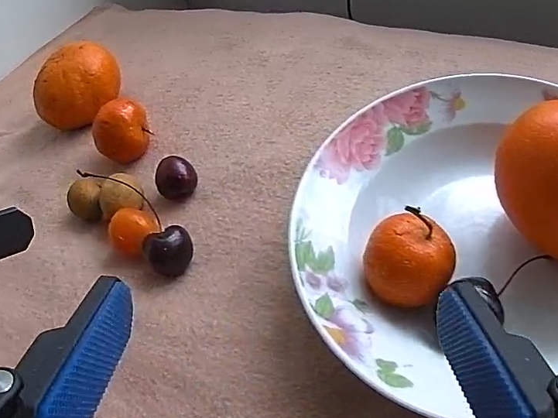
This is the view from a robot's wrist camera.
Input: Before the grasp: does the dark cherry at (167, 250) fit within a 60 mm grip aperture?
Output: yep
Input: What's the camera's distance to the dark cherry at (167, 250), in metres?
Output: About 0.220 m from the camera.
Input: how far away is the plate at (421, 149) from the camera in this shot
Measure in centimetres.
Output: I'd estimate 23.2 cm.
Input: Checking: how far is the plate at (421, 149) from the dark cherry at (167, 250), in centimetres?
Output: It's about 13.4 cm.
